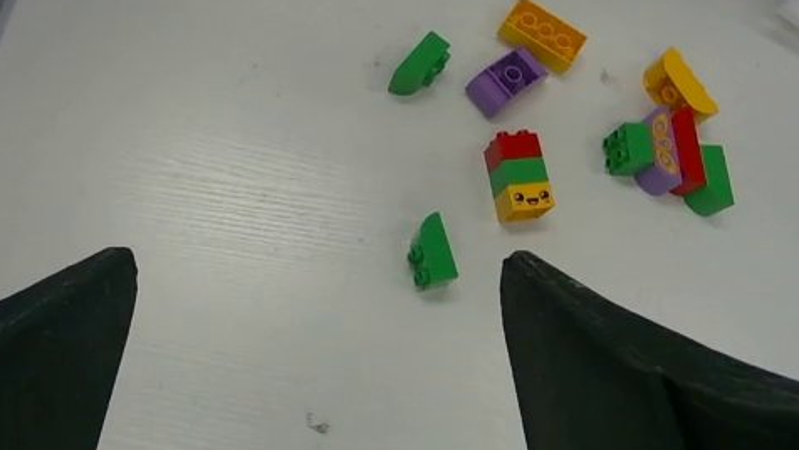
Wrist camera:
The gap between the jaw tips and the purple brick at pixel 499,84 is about 38 centimeters.
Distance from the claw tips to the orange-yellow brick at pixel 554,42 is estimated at 43 centimeters.
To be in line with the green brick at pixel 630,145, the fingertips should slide 22 centimeters right.
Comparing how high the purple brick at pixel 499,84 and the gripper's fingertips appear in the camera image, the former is higher.
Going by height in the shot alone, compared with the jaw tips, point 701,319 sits lower.
